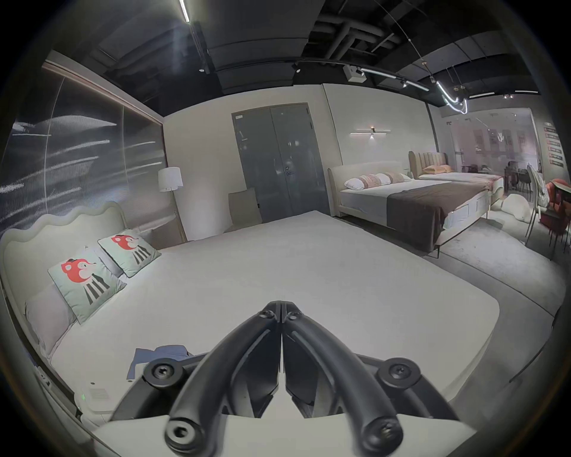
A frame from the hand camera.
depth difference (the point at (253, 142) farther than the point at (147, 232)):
3.3 ft
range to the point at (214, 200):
9.3 ft
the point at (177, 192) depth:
8.7 ft
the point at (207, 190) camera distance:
9.1 ft
